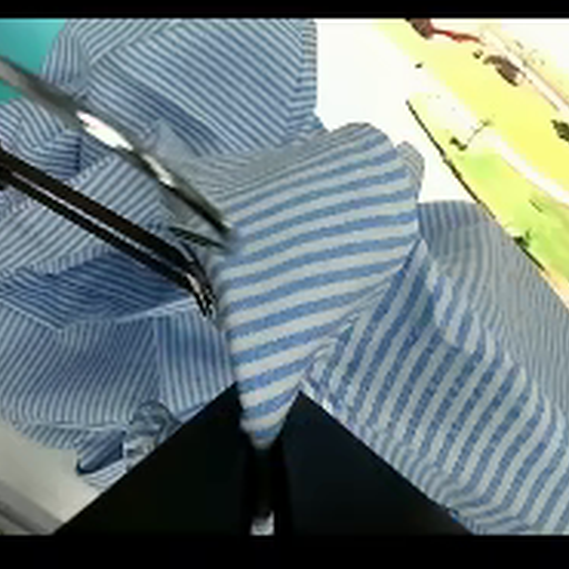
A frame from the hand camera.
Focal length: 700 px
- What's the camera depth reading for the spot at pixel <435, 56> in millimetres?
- 430 mm
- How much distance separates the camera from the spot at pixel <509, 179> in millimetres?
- 435 mm
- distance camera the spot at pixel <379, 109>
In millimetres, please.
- 433 mm
